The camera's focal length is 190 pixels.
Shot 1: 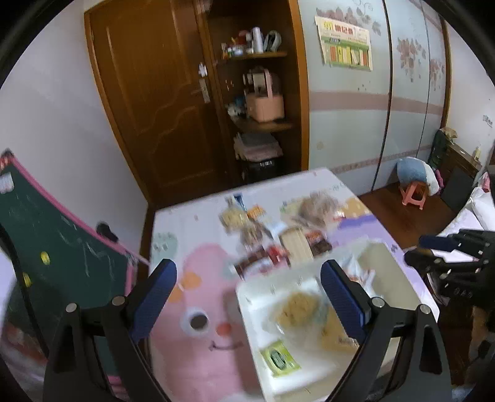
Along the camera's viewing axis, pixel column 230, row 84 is 119 cm out.
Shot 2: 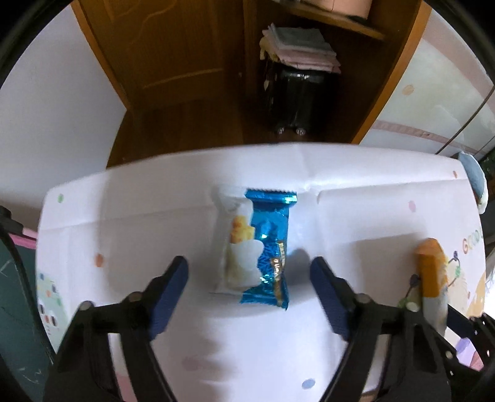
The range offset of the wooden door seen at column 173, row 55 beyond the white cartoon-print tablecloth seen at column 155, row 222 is 61 cm.
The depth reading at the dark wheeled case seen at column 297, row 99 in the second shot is 72 cm.
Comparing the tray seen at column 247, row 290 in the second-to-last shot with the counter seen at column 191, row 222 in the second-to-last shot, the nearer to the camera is the tray.
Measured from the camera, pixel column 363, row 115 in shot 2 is 52 cm away.
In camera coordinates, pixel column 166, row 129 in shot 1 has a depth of 132 cm.
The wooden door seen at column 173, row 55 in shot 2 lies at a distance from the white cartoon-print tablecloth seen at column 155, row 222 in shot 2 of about 111 cm.
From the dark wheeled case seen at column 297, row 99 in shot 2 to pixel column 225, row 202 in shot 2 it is 80 cm.
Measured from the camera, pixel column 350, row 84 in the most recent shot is 52 cm away.
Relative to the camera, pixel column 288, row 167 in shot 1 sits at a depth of 125 cm.
